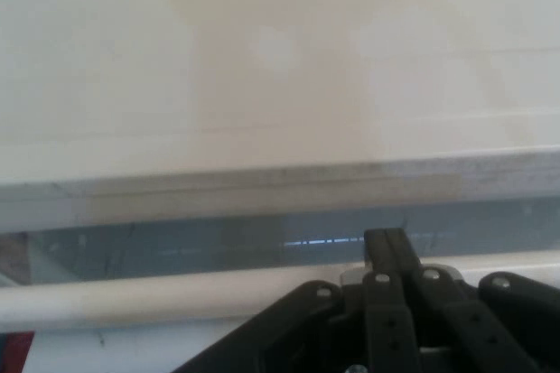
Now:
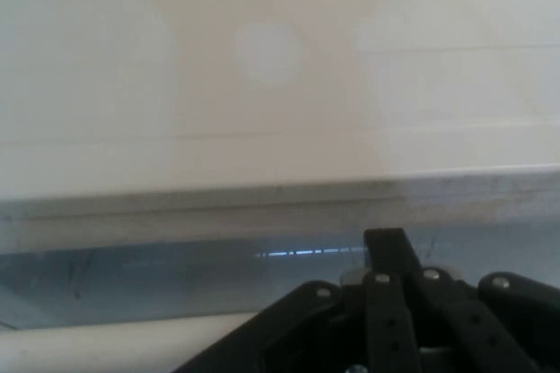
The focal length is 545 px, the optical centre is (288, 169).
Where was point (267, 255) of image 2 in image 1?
[286, 242]
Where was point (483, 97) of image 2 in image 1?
[460, 93]
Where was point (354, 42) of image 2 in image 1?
[351, 49]
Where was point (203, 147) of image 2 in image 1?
[225, 137]
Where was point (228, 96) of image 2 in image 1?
[245, 95]
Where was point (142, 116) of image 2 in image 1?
[175, 113]
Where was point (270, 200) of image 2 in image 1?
[280, 180]
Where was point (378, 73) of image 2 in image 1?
[371, 74]
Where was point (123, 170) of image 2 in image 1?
[161, 155]
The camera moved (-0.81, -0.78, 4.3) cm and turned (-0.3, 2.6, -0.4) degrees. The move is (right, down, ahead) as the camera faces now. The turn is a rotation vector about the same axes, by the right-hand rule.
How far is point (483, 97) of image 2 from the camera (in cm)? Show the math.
In image 1: (460, 93)
Lens distortion: small
Corrected for the turn = (460, 93) rotated by (0.3, -2.6, 0.4) degrees = (434, 92)
Disparity in x = 434 − 483 = -49 px
Pixels from centre = 434 − 288 = 146 px
Depth = (focal length × move right − pixels from centre × move ahead) ÷ disparity = (545 × (-0.81) − 146 × 4.3) ÷ (-49) = (-441.45 − 627.8) ÷ (-49) = -1069.25 ÷ (-49) = 21.8 cm
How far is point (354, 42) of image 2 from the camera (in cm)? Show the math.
In image 1: (351, 49)
Lens distortion: small
Corrected for the turn = (351, 49) rotated by (0.3, -2.6, 0.4) degrees = (327, 47)
Disparity in x = 327 − 354 = -27 px
Pixels from centre = 327 − 288 = 39 px
Depth = (focal length × move right − pixels from centre × move ahead) ÷ disparity = (545 × (-0.81) − 39 × 4.3) ÷ (-27) = (-441.45 − 167.7) ÷ (-27) = -609.15 ÷ (-27) = 22.6 cm
